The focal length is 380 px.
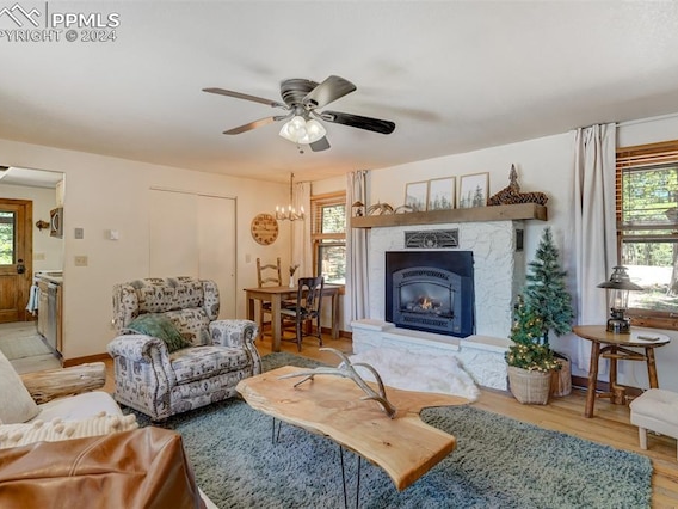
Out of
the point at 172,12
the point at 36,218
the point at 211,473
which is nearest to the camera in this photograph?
the point at 172,12

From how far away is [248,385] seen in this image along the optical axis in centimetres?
237

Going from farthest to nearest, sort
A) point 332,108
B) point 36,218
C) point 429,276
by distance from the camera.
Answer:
point 36,218, point 429,276, point 332,108

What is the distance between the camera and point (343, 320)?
563cm

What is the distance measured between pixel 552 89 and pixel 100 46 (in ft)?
9.20

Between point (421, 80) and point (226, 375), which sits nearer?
point (421, 80)

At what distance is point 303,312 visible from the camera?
16.5ft

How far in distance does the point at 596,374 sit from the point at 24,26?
4226 mm

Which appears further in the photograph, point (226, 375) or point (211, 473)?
point (226, 375)

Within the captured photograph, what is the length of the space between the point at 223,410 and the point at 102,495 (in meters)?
2.59

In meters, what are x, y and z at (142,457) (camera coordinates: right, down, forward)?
(-0.35, 0.36, 0.69)

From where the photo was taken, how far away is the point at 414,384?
11.2 ft

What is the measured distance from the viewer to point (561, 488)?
197 cm

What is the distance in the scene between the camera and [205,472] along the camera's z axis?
85.6 inches

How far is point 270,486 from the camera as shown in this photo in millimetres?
2036

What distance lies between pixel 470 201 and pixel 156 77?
10.6 feet

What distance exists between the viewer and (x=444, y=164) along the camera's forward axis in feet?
14.7

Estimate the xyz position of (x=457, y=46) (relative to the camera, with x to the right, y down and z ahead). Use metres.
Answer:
(0.65, -1.14, 2.04)

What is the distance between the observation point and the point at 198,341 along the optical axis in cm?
348

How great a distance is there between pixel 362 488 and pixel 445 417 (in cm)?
110

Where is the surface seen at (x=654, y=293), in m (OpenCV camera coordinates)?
(2.72, 0.33, 3.16)

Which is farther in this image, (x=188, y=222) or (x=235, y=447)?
(x=188, y=222)

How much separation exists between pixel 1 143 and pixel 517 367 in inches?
211
